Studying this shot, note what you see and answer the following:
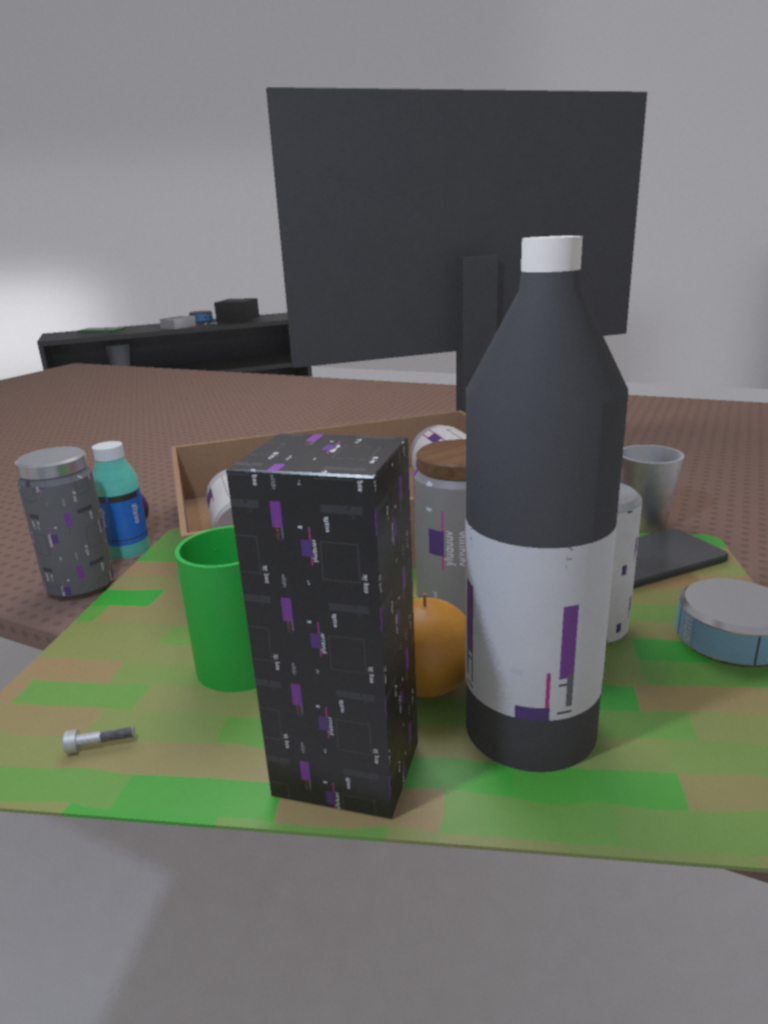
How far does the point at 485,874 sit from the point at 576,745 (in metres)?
0.938

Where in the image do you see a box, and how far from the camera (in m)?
(330,614), 0.357 m

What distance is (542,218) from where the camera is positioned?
1009 mm

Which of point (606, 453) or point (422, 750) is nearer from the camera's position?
point (606, 453)

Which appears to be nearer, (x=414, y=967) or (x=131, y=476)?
(x=131, y=476)

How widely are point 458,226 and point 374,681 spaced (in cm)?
79.1

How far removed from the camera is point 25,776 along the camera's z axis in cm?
44.8

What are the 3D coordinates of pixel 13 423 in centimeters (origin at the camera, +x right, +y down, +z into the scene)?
(-73.3, -17.5, 136.0)

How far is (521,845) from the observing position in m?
0.381

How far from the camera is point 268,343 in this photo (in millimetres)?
2721

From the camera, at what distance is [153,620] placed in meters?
0.624

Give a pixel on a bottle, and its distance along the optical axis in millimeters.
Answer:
(541, 518), 366 millimeters

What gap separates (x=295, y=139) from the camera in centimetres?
86.9

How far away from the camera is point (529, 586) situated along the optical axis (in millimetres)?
383

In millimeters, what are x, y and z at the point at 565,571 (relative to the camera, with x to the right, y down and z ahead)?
(100, 33, 377)

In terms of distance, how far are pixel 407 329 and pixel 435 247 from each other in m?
0.119

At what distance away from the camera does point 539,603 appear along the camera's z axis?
0.385 m

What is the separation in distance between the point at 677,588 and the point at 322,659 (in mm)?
404

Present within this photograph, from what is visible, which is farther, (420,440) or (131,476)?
(420,440)
